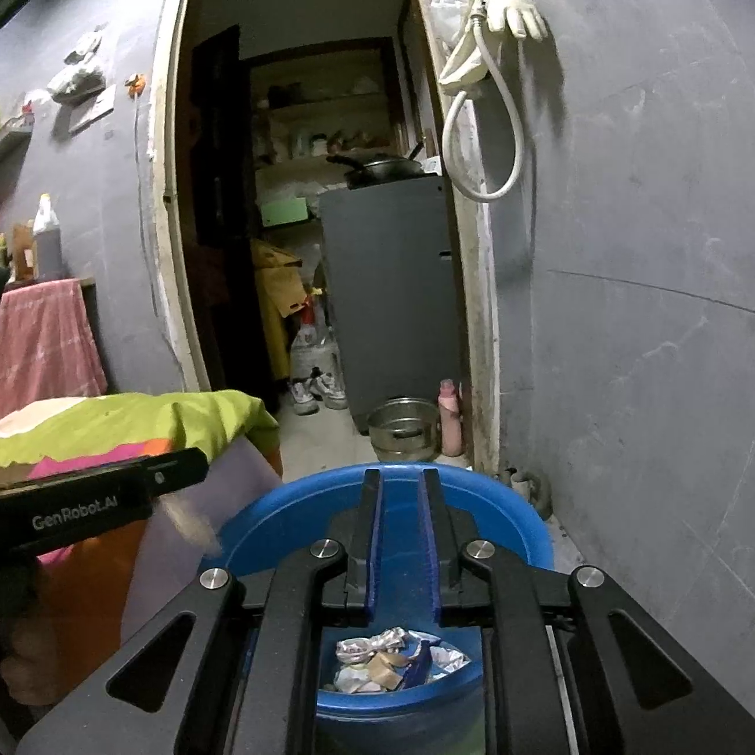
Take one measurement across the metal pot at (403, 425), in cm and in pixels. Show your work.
True size ~ 20.7 cm
Opposite edges: (369, 430), (439, 429)
Size in the image = sqrt((439 - 369)**2 + (430 - 429)**2) = 70 px
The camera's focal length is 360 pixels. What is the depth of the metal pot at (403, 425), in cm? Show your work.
Depth = focal length * true size / size in the image = 360 * 20.7 / 70 = 106.5 cm
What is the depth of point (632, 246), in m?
0.399
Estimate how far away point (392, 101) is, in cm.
153.5
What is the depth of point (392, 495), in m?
0.359
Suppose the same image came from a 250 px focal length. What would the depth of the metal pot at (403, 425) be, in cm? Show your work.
Depth = focal length * true size / size in the image = 250 * 20.7 / 70 = 73.9 cm
